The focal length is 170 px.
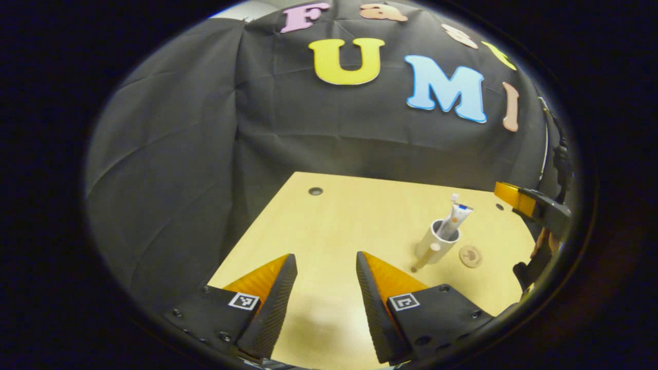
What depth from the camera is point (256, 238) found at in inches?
15.45

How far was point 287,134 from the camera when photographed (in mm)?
761

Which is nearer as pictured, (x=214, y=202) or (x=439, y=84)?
(x=439, y=84)

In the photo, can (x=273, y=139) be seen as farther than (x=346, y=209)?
Yes

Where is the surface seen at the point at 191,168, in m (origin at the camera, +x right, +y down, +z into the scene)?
(-0.609, -0.093, 0.526)

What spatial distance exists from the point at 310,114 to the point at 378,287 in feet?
2.557

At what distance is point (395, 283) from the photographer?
86 mm

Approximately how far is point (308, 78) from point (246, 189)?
31.63 inches

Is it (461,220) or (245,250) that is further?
(245,250)

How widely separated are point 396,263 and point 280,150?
0.761 meters

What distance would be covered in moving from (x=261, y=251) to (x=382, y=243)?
12.25 inches

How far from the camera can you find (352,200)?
1.887ft

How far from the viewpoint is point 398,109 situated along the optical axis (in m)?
0.601

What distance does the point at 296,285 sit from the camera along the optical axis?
277 millimetres

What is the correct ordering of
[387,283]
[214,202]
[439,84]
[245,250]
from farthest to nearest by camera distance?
[214,202] → [439,84] → [245,250] → [387,283]

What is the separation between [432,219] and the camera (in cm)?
46.6

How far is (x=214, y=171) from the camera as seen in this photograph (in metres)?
0.674

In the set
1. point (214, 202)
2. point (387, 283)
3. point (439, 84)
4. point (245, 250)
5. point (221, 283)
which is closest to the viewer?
point (387, 283)

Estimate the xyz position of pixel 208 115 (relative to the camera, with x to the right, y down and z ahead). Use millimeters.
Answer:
(-584, -394, 557)

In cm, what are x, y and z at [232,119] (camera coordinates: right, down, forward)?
(-54.8, -43.2, 72.8)

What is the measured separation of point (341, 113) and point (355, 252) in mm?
637

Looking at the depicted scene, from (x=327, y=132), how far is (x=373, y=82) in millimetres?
351

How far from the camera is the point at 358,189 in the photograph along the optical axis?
644 mm
